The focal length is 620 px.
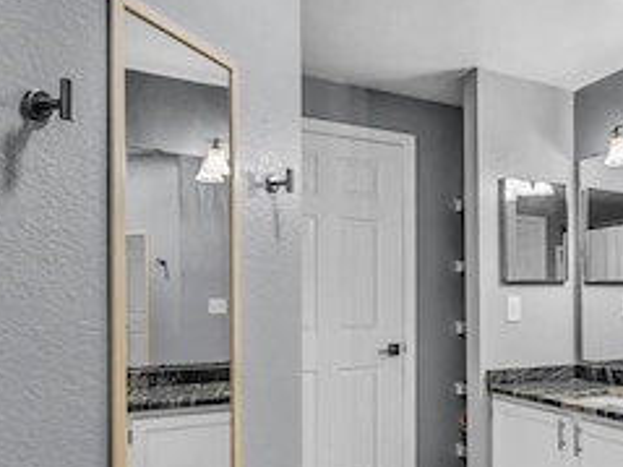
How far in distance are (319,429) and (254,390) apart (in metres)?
1.95

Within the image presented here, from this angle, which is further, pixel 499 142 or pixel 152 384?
pixel 499 142

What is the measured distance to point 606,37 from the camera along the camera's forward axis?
263cm

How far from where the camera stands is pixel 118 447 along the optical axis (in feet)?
3.75

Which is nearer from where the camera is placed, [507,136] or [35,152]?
[35,152]

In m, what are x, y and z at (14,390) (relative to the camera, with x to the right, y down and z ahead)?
(-0.39, 0.23, 0.99)

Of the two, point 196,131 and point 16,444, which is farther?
point 196,131

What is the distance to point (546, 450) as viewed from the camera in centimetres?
254

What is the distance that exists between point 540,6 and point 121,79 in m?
1.85

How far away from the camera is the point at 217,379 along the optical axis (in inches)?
56.4

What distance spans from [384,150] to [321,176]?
408 mm

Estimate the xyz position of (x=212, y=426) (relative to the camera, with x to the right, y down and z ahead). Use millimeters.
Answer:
(-193, 423, 1414)

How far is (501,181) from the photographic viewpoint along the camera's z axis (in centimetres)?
309

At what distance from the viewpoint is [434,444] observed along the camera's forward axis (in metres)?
3.52

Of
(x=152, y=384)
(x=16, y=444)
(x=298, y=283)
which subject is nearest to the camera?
(x=16, y=444)

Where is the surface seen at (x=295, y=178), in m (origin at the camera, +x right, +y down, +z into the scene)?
(-0.02, -0.14, 1.74)

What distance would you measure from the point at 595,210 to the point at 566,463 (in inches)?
53.0

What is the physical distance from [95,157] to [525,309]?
2.44 metres

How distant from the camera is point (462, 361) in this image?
11.9 feet

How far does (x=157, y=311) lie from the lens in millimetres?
1293

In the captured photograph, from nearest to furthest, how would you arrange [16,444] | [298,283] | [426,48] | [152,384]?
[16,444], [152,384], [298,283], [426,48]

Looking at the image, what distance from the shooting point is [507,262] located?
3036 mm

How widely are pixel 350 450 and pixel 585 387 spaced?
1.34 metres
